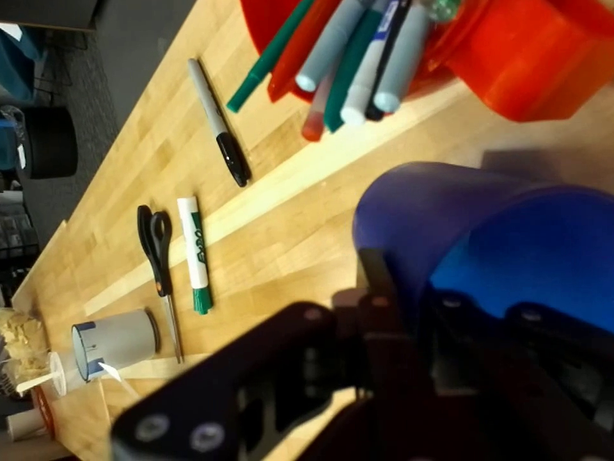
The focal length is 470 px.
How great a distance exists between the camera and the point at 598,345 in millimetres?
108

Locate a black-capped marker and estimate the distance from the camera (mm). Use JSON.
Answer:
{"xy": [219, 125], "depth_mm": 399}

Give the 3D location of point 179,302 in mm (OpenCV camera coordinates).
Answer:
(-149, 84, 548)

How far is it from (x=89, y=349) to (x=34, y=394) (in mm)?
1481

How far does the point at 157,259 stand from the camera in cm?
56.1

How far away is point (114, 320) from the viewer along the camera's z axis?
613 millimetres

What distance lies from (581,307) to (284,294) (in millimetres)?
237

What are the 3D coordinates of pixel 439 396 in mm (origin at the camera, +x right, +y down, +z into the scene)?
(25, 32, 89)

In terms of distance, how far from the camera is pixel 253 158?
0.380 meters

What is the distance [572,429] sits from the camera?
0.075 meters

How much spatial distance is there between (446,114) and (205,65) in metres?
0.260

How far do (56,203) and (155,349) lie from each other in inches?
182.04

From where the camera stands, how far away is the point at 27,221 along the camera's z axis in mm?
5393

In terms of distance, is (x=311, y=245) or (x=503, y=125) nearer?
(x=503, y=125)

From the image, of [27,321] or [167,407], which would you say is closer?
[167,407]

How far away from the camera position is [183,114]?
0.467 meters

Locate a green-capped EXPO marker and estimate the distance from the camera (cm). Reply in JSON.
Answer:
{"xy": [194, 249], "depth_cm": 46.5}

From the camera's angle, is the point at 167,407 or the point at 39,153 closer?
the point at 167,407

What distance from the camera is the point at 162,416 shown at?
8.5 centimetres
